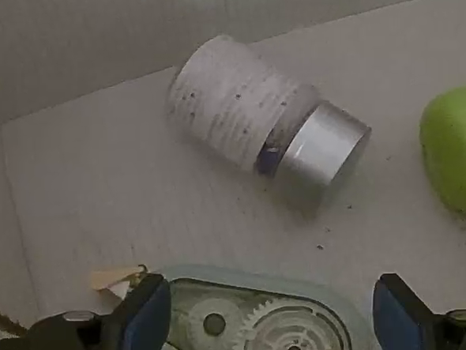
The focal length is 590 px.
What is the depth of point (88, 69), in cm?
23.5
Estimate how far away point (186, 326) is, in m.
0.19
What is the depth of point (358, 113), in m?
0.25
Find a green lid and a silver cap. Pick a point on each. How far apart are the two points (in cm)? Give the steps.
Green lid: at (465, 144), depth ~ 19.9 cm
Silver cap: at (328, 141), depth ~ 19.9 cm
Difference in the image plane ~ 4.8 cm
Depth difference = 19.9 - 19.9 = 0.0 cm
Distance = sqrt(difference in the image plane**2 + depth difference**2) = sqrt(4.8**2 + 0.0**2) = 4.8 cm
